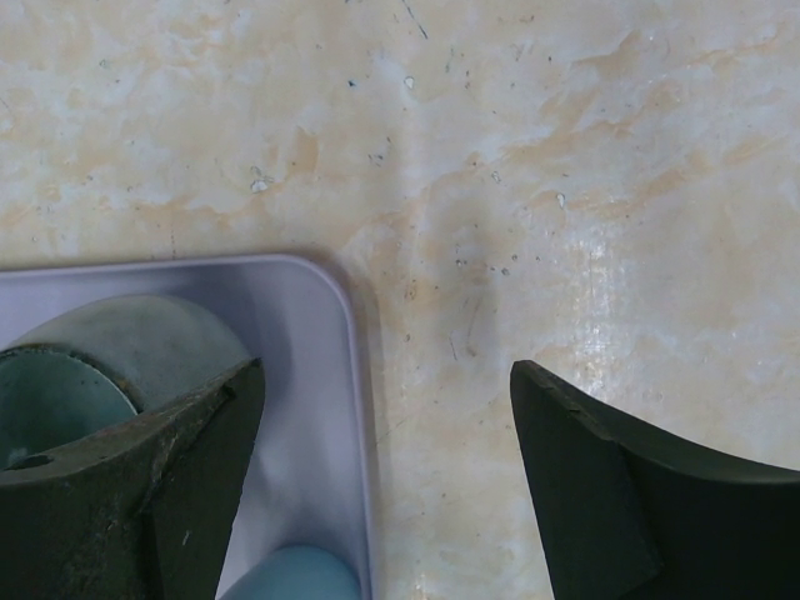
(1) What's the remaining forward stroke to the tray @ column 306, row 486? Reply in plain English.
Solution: The tray: 0.008 meters.
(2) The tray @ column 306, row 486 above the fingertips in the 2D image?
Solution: No.
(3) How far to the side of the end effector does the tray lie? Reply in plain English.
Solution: Just about 0.044 meters left.
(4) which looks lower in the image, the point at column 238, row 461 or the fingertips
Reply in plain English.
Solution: The point at column 238, row 461 is lower in the image.
